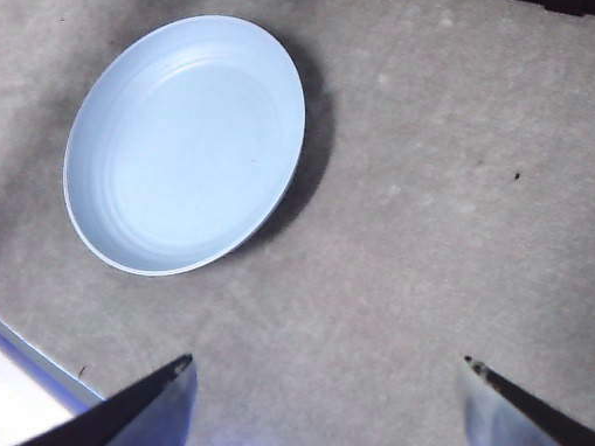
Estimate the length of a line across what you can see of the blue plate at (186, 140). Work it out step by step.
Real size ~ 19.8 cm
Opposite edges: (91, 250), (278, 41)
Apparent size = sqrt((278 - 91)**2 + (250 - 41)**2) = 280 px
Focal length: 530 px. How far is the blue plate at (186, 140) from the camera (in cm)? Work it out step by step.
Depth = focal length * real size / apparent size = 530 * 19.8 / 280 = 37.5 cm
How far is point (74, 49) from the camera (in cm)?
47.0
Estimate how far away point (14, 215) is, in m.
0.446
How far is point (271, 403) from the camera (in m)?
0.334
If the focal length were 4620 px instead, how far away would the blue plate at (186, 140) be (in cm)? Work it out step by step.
Depth = focal length * real size / apparent size = 4620 * 19.8 / 280 = 326.7 cm
